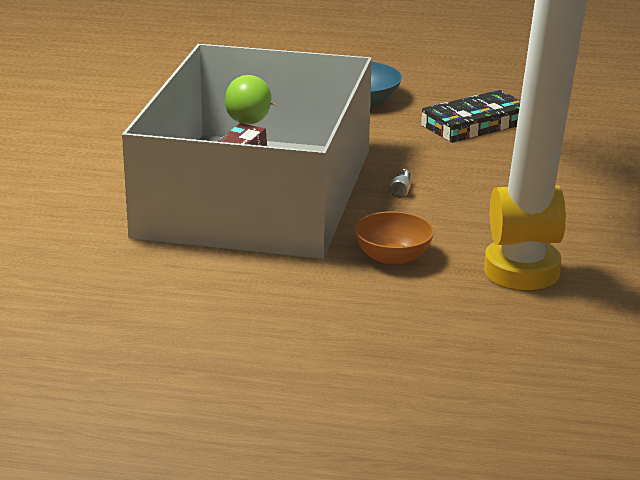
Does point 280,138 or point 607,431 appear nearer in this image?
point 607,431

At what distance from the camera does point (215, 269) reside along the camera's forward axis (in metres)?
1.956

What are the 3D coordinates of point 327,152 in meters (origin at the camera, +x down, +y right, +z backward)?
(-0.124, 0.011, -1.926)

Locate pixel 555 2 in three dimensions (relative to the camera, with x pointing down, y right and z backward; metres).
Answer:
(-0.292, 0.290, -1.666)

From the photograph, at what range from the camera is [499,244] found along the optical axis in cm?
189.7

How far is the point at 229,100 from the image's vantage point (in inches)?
85.15

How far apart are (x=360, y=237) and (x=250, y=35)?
1.025 metres

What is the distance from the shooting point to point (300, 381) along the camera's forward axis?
1701 millimetres

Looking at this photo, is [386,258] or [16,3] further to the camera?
[16,3]

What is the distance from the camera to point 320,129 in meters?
2.330

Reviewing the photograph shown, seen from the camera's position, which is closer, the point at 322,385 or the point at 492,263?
the point at 322,385

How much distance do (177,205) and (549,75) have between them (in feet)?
1.938

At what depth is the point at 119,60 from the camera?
2.717 m

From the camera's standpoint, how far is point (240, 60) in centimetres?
230.1

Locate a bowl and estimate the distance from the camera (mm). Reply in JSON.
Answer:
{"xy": [393, 236], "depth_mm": 2027}

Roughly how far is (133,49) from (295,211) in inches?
37.48

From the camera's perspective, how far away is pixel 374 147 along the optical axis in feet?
7.705

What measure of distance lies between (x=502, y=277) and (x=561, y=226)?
0.110 metres
